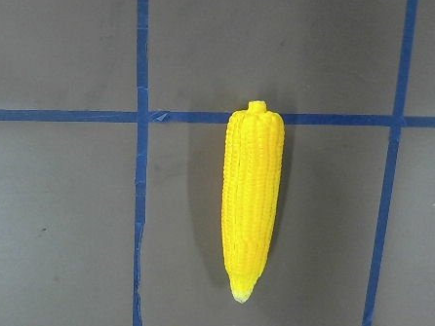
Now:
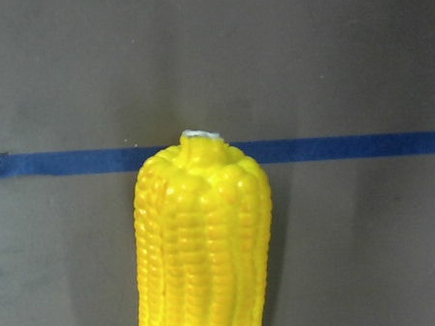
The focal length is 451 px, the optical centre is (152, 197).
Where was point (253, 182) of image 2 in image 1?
[277, 118]
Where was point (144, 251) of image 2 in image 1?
[230, 148]
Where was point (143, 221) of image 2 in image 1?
[231, 135]
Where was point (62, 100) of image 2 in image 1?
[197, 89]
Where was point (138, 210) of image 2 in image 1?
[229, 132]
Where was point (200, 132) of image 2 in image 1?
[257, 101]
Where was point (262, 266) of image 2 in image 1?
[280, 157]
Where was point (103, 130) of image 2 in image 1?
[212, 103]
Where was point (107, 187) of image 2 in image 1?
[211, 129]
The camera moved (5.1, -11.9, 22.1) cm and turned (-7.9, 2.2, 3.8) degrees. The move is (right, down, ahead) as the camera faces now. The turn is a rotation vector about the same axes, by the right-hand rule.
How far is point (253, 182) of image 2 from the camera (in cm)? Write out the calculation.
Match in image 1: (277, 118)
Lens distortion: small
Corrected for the turn = (277, 118) rotated by (7.9, -2.2, -3.8) degrees = (255, 45)
Parallax in y = 45 - 182 = -137 px
Pixels from centre = 45 - 197 = -152 px
Depth = (focal length * move down - pixels from centre * move ahead) / parallax = (451 * (-11.9) - (-152) * 22.1) / (-137) = (-5366.9 - (-3359.2)) / (-137) = -2007.7 / (-137) = 14.7 cm
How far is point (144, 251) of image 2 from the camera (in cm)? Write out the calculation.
Match in image 1: (230, 148)
Lens distortion: small
Corrected for the turn = (230, 148) rotated by (7.9, -2.2, -3.8) degrees = (208, 80)
Parallax in y = 80 - 251 = -171 px
Pixels from centre = 80 - 197 = -117 px
Depth = (focal length * move down - pixels from centre * move ahead) / parallax = (451 * (-11.9) - (-117) * 22.1) / (-171) = (-5366.9 - (-2585.7)) / (-171) = -2781.2 / (-171) = 16.3 cm
